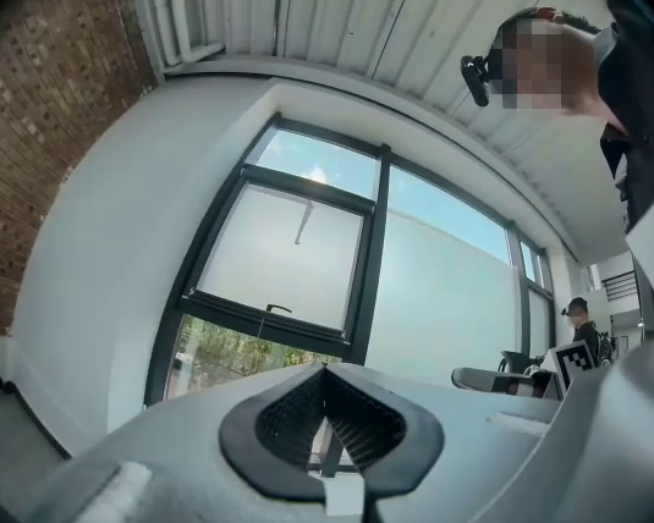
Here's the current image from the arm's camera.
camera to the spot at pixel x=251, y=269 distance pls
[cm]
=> Roughly 91.0 cm.
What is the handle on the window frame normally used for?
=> Opening and closing the window
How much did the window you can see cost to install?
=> Can't tell from the photo
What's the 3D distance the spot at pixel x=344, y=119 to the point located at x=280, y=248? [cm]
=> Roughly 114.1 cm.
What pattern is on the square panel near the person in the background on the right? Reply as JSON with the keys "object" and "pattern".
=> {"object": "square panel", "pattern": "black and white blocky squares"}
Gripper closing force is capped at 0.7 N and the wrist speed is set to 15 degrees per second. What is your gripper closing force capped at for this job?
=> My gripper closing force is capped at 0.7 N.
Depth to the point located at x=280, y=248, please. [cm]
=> Roughly 98.3 cm.
